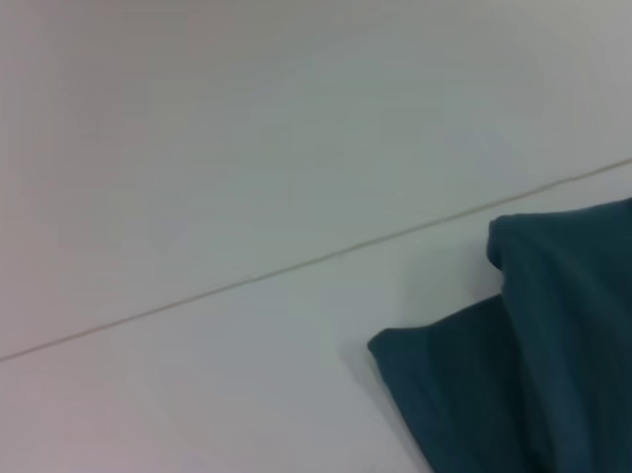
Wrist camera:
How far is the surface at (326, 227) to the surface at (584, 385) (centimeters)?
14.5 cm
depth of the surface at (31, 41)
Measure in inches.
22.1 in
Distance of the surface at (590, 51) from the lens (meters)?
0.409 m
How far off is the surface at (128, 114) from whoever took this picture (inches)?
17.4 in
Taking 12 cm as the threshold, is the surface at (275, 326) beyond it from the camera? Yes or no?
Yes
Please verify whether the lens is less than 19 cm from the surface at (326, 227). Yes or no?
No
